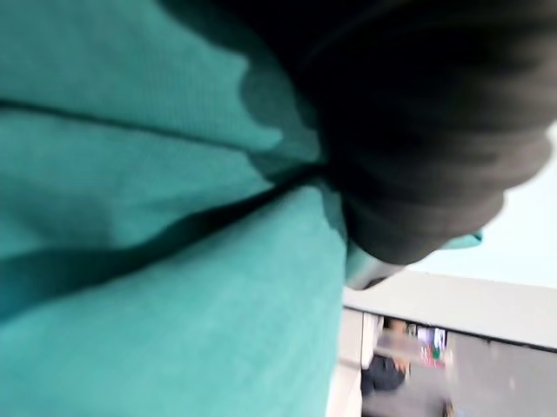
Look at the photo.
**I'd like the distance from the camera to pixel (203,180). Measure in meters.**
The camera is 0.067 meters from pixel (203,180).

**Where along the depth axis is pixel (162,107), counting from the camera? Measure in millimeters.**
It's 58 millimeters away.

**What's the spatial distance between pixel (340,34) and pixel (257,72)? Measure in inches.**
About 0.9 inches, straight-line.

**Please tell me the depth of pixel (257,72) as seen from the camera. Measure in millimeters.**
About 64 millimeters from the camera.

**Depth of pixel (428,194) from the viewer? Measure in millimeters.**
Estimated at 80 millimeters.

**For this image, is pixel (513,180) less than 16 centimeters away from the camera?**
Yes.

